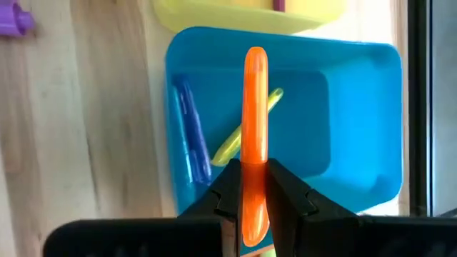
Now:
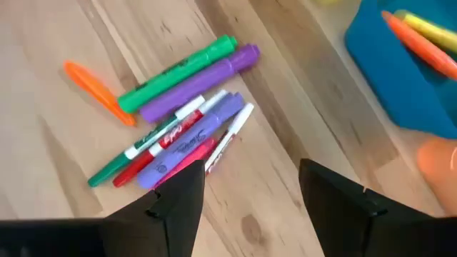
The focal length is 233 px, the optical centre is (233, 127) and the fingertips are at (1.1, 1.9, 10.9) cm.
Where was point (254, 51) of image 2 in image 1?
[24, 17]
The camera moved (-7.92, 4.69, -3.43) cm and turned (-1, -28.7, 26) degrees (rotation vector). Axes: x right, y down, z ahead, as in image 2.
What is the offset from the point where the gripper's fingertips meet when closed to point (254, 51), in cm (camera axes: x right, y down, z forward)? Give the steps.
Same point in image 1: (24, 17)
Lens distortion: small
Corrected for the turn = (24, 17) rotated by (1, 28.7, -26) degrees = (157, 96)
Parallax in x = 157 − 254 = -97 px
Pixels from centre = 157 − 233 = -76 px
Depth = (focal length × move right − pixels from centre × move ahead) ÷ parallax = (233 × (-7.92) − (-76) × (-3.43)) ÷ (-97) = (-1845.36 − 260.68) ÷ (-97) = -2106.04 ÷ (-97) = 21.7 cm
Right of the camera = (x − centre x) × depth ÷ focal length = (254 − 233) × 21.7 ÷ 233 = 2.0 cm
Down from the camera = (y − centre y) × depth ÷ focal length = (51 − 127) × 21.7 ÷ 233 = -7.1 cm
Offset = (right, down, depth) − fingertips = (2.0, -7.1, 21.7) − (1.1, 1.9, 10.9) = (0.9, -9.0, 10.8) cm
Between the fingers? no
